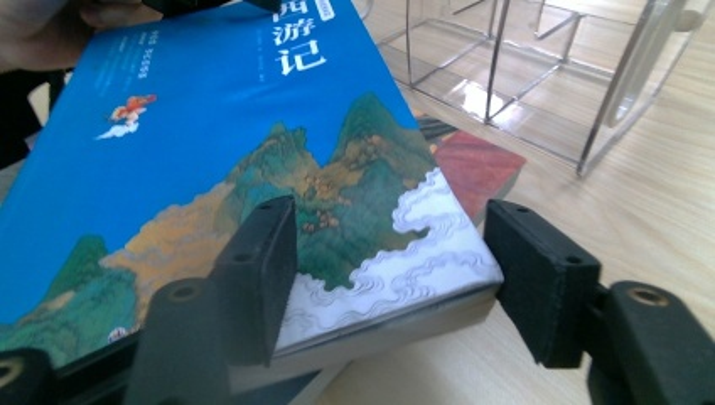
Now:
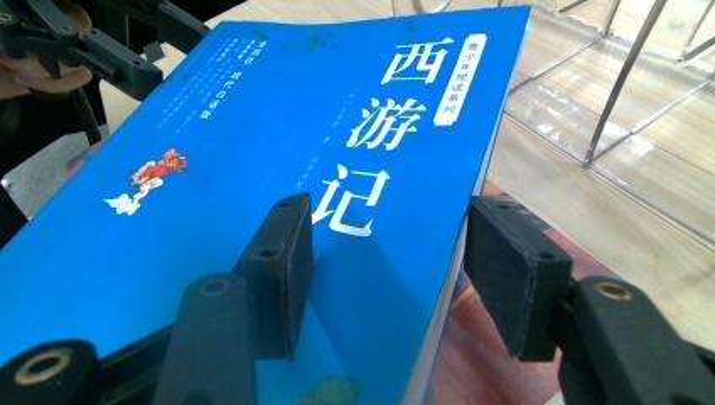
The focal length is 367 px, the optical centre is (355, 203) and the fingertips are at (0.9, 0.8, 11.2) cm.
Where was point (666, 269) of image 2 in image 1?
[547, 183]
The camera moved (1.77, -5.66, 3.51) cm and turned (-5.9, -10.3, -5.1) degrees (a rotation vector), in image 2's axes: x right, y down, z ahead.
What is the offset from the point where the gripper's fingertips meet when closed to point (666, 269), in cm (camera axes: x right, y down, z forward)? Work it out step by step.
Match in image 1: (547, 183)
Lens distortion: small
With the camera's turn undone = (547, 183) rotated by (5.9, 10.3, 5.1) degrees = (646, 163)
Shift in y = 163 − 269 = -106 px
Pixels from centre = 163 − 203 = -40 px
Depth = (focal length × move down − pixels from centre × move ahead) / shift = (367 × (-5.66) − (-40) × 3.51) / (-106) = (-2077.22 − (-140.4)) / (-106) = -1936.82 / (-106) = 18.3 cm
Right of the camera ≈ 15.7 cm
Down from the camera ≈ 3.3 cm
Offset = (right, down, depth) − fingertips = (15.7, 3.3, 18.3) − (0.9, 0.8, 11.2) = (14.8, 2.5, 7.1) cm
Between the fingers? no
